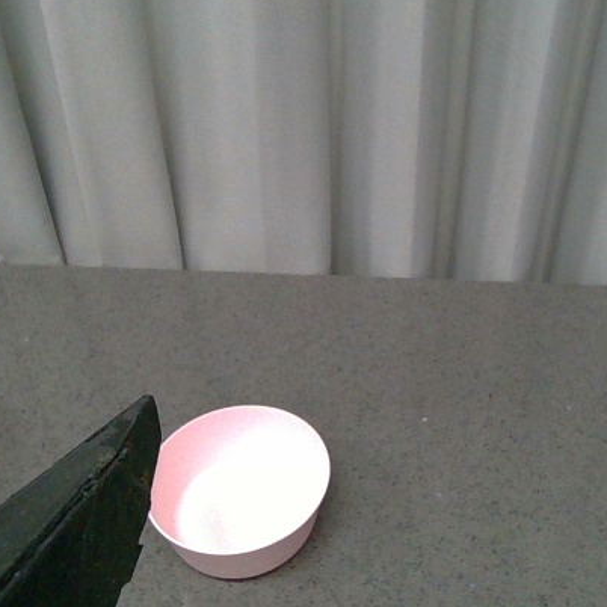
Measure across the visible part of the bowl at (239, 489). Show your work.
Physical size: about 11.9 cm
Opposite edges: (217, 579), (260, 406)
Size in pixels = sqrt((260 - 217)^2 + (579 - 406)^2) = 178 px
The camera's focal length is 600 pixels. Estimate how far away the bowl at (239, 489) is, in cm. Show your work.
Depth = focal length * physical size / size in pixels = 600 * 11.9 / 178 = 40.1 cm
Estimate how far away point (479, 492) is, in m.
0.44
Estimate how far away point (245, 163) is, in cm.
64.2
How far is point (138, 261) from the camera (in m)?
0.72
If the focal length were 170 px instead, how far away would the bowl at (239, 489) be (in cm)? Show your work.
Depth = focal length * physical size / size in pixels = 170 * 11.9 / 178 = 11.4 cm
